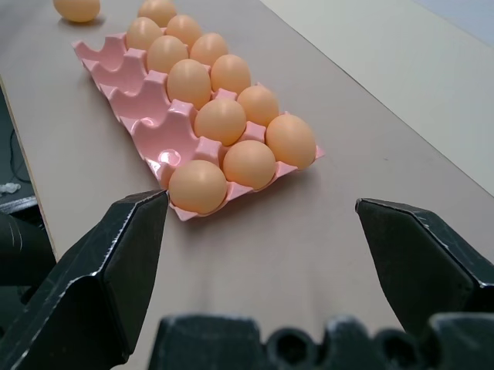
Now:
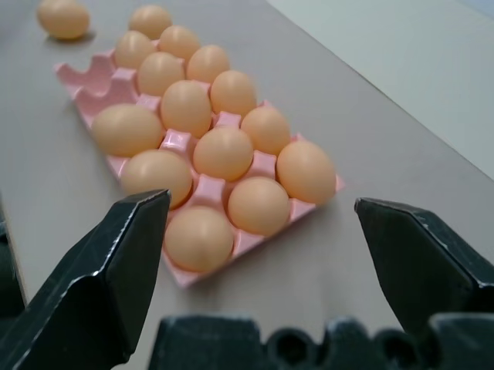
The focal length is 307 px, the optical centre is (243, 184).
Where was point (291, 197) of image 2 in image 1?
[277, 160]
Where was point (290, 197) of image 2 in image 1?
[276, 160]
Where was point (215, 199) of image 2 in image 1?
[213, 155]
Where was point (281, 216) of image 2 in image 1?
[268, 172]
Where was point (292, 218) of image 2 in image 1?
[277, 176]
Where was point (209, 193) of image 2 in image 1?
[207, 150]
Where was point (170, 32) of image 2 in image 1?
[176, 20]
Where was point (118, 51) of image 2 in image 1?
[129, 34]
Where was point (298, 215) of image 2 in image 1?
[282, 174]
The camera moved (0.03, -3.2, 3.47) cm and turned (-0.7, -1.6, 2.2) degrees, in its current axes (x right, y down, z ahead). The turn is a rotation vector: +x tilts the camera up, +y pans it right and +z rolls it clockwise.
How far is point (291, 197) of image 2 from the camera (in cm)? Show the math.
In image 1: (277, 160)
Lens distortion: small
Corrected for the turn = (277, 160) rotated by (0.7, 1.6, -2.2) degrees = (285, 155)
Shift in y = 155 - 197 = -42 px
Pixels from centre = 155 - 184 = -29 px
Depth = (focal length * move down - pixels from centre * move ahead) / shift = (307 * (-3.2) - (-29) * 3.47) / (-42) = (-982.4 - (-100.63)) / (-42) = -881.77 / (-42) = 21.0 cm
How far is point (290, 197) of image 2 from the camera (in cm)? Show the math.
In image 1: (276, 160)
Lens distortion: small
Corrected for the turn = (276, 160) rotated by (0.7, 1.6, -2.2) degrees = (284, 155)
Shift in y = 155 - 197 = -42 px
Pixels from centre = 155 - 184 = -29 px
Depth = (focal length * move down - pixels from centre * move ahead) / shift = (307 * (-3.2) - (-29) * 3.47) / (-42) = (-982.4 - (-100.63)) / (-42) = -881.77 / (-42) = 21.0 cm
